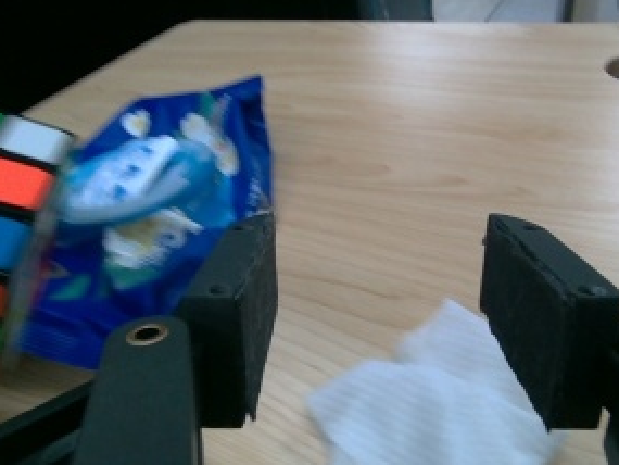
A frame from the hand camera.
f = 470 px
<question>What's the depth to point (361, 368)? Say it as you would aloud.</question>
<answer>Twenty centimetres</answer>
<question>What is the depth value of point (92, 440)? Say it as you would aloud.</question>
<answer>Five centimetres</answer>
<question>Estimate the camera's range to the crumpled white wipe at (435, 411). Say it as you would aloud.</question>
<answer>Eighteen centimetres</answer>
<question>Please compute the straight-line distance between point (537, 120) and the crumpled white wipe at (435, 411). Say it as you would aloud.</question>
<answer>Twenty-two centimetres</answer>
<question>Report the depth value at the packet at (155, 222). Say it as you would aloud.</question>
<answer>Twenty-five centimetres</answer>
